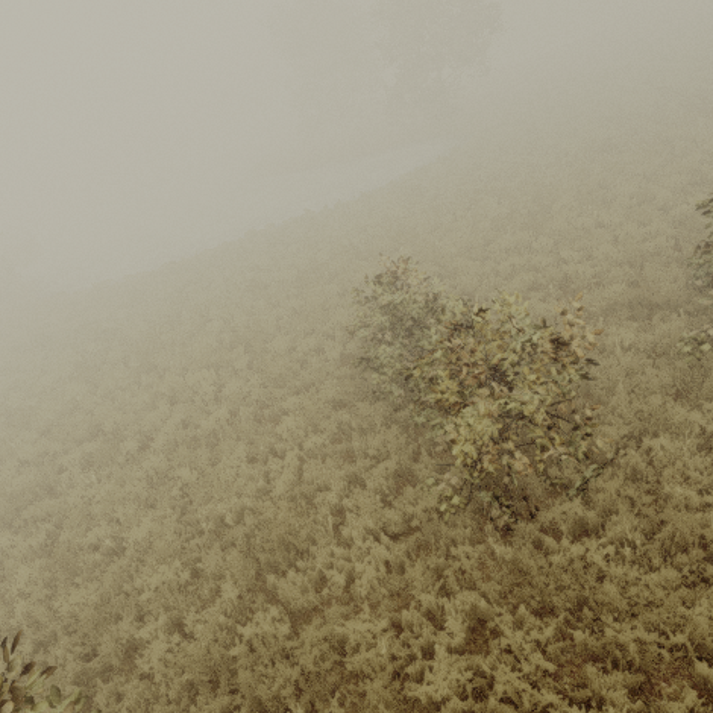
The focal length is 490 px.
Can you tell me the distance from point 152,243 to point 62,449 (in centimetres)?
2363

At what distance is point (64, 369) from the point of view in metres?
14.1

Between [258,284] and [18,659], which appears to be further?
[258,284]

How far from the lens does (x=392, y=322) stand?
8.62 m

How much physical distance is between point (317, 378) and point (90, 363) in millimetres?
8770

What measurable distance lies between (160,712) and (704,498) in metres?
6.17

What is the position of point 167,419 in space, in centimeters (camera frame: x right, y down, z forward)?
(-423, 138, 1049)

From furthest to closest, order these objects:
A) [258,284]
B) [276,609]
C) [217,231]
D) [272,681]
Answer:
[217,231]
[258,284]
[276,609]
[272,681]

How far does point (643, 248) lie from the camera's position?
36.2ft

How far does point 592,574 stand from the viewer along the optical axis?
5.54m

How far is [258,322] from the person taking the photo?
42.1ft

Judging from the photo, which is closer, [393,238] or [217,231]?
[393,238]

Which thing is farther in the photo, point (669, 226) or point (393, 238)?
point (393, 238)

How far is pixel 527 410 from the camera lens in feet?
20.4

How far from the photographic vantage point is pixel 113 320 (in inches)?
690

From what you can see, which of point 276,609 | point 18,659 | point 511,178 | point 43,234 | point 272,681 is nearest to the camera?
point 18,659

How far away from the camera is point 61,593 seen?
22.6 feet

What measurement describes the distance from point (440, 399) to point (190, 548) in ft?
15.2

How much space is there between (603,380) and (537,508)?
357 cm

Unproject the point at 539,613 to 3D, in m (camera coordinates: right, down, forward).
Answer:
(1.93, 2.74, 5.58)

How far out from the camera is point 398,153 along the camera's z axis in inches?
1285
